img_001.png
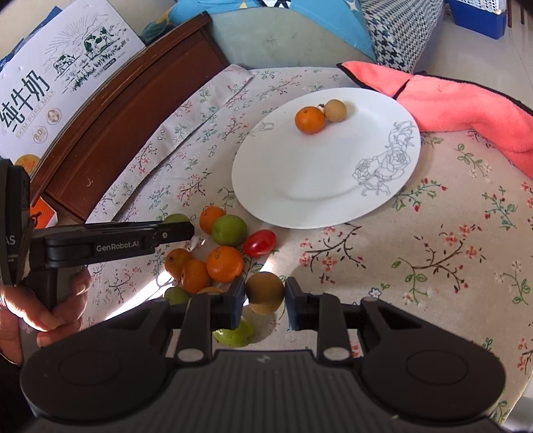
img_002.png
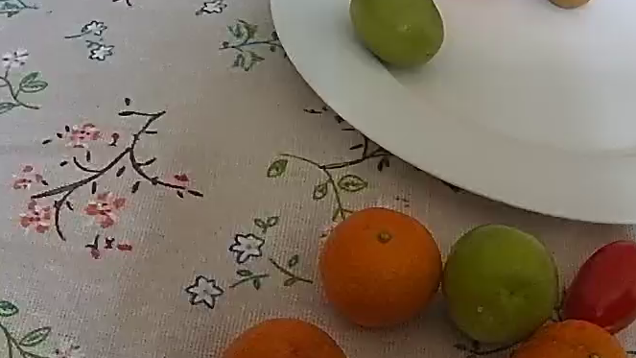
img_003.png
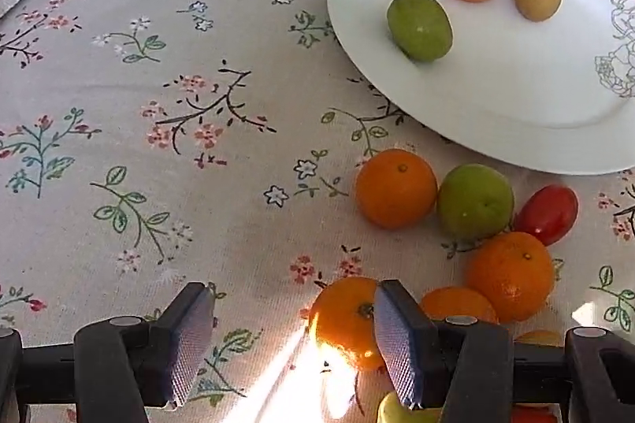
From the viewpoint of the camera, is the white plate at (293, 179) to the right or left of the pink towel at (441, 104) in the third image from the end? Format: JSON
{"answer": "left"}
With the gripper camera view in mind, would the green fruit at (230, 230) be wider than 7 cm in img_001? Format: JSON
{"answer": false}
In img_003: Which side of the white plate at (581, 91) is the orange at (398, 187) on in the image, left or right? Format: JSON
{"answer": "left"}
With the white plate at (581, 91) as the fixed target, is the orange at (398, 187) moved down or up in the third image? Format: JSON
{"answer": "up"}
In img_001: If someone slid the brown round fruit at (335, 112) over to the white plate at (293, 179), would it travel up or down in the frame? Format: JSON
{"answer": "down"}
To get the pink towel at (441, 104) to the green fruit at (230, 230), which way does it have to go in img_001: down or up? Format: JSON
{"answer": "down"}
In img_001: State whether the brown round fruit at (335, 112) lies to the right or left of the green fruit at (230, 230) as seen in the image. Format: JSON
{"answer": "right"}
